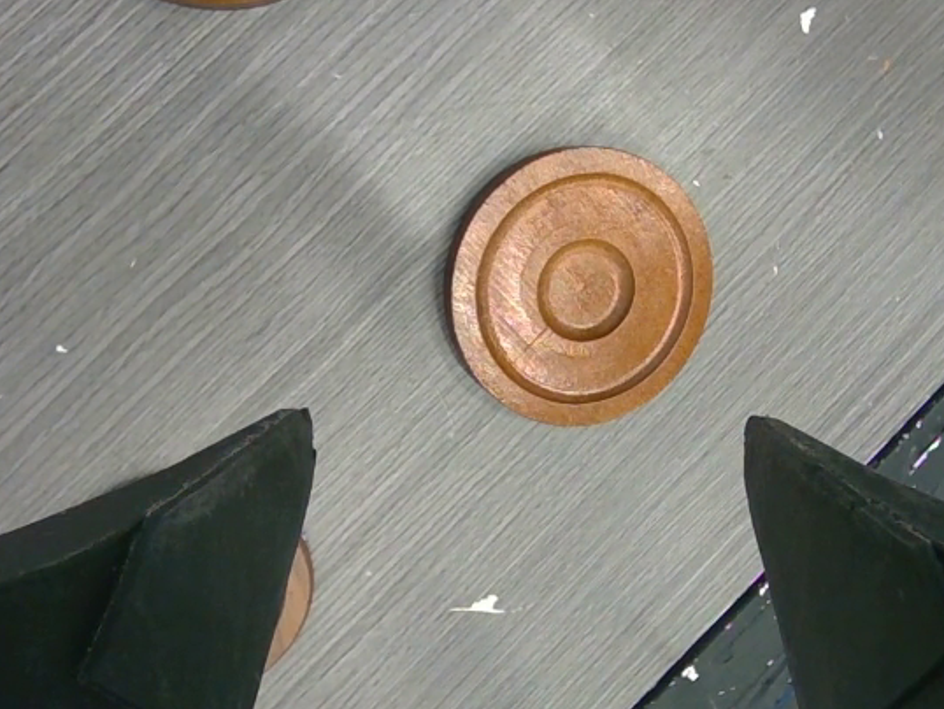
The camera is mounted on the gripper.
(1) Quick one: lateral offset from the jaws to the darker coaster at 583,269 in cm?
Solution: 2.0 cm to the right.
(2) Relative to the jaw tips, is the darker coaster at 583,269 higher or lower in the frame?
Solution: Higher.
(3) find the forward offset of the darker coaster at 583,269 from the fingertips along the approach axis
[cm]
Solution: ~12.7 cm.
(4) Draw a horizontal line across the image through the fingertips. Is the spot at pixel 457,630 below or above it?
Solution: Below.
